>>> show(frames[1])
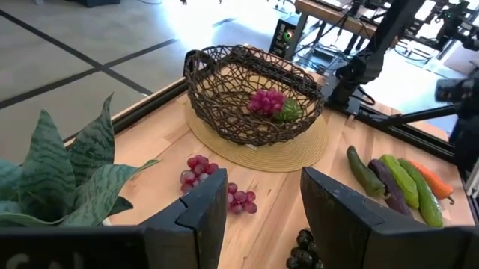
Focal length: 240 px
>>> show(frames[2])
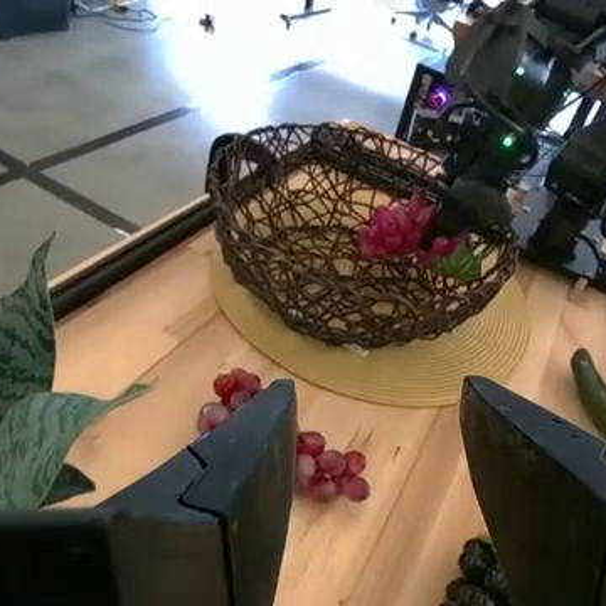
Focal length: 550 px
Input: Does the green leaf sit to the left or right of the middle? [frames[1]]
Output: Left
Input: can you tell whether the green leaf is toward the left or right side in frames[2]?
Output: Left
